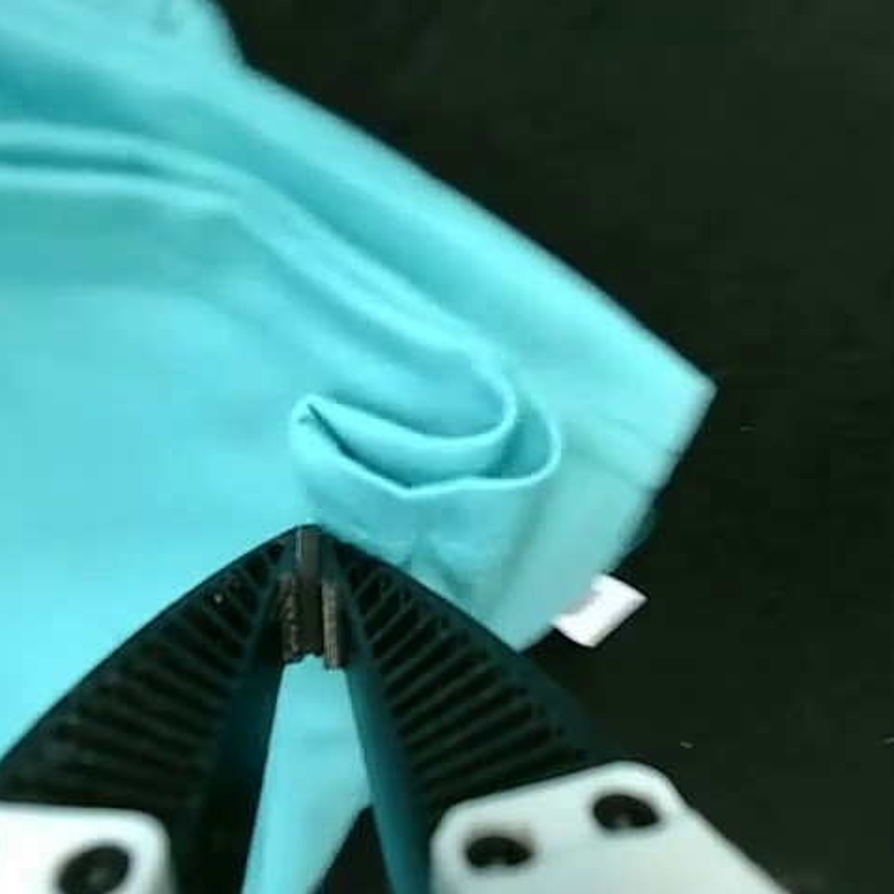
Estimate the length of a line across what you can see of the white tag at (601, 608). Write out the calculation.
Physical size ≈ 1.5 cm
Endpoints: (572, 639), (625, 584)
Size in pixels = √((625 − 572)² + (639 − 584)²) = 76 px
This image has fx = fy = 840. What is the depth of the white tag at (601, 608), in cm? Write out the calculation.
Depth = focal length × physical size ÷ size in pixels = 840 × 1.5 ÷ 76 = 16.6 cm
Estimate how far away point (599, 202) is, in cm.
15.0
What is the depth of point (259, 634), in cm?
10.9
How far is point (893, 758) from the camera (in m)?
0.165
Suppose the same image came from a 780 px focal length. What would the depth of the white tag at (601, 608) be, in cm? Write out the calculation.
Depth = focal length × physical size ÷ size in pixels = 780 × 1.5 ÷ 76 = 15.4 cm
